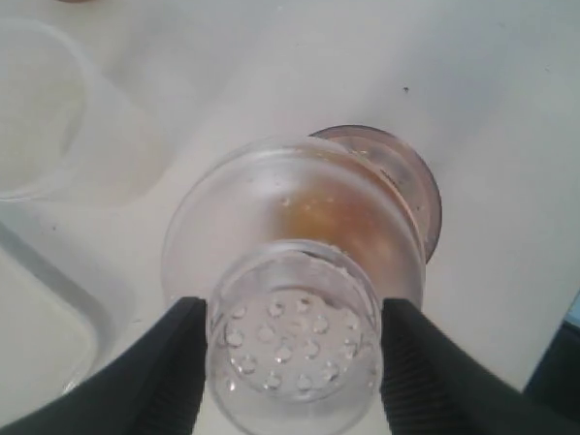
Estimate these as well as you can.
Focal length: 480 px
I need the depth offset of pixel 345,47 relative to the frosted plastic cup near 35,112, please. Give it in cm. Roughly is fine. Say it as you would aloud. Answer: five centimetres
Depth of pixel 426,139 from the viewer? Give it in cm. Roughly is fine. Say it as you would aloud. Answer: thirty-eight centimetres
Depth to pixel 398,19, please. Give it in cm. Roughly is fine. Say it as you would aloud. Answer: thirty-eight centimetres
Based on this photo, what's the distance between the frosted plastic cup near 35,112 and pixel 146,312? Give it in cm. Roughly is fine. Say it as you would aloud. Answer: seventeen centimetres
